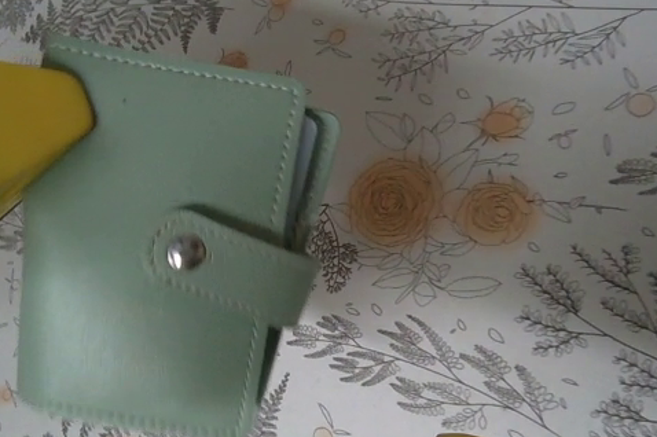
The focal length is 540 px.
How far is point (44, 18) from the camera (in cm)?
35.2
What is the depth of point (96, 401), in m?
0.151
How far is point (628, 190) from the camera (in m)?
0.195
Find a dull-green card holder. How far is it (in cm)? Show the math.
Position in the image: (135, 342)
Endpoints: (139, 431), (196, 62)
Apparent size = sqrt((196 - 139)^2 + (431 - 62)^2) = 373 px
Real size ≈ 10.3 cm
Distance from the camera = focal length * real size / apparent size = 540 * 10.3 / 373 = 14.9 cm
